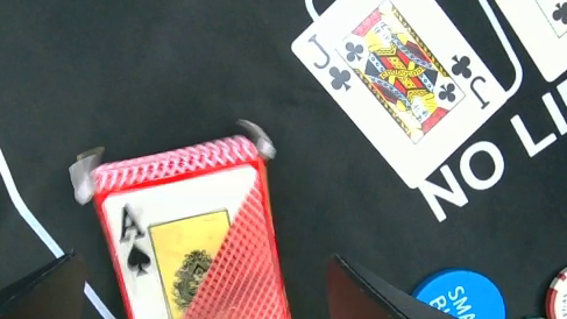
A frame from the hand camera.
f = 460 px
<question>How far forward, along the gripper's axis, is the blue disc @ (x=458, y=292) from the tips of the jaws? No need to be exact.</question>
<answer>1 in</answer>
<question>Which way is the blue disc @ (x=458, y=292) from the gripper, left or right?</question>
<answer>right</answer>
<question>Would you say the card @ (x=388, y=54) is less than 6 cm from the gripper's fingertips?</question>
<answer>no</answer>
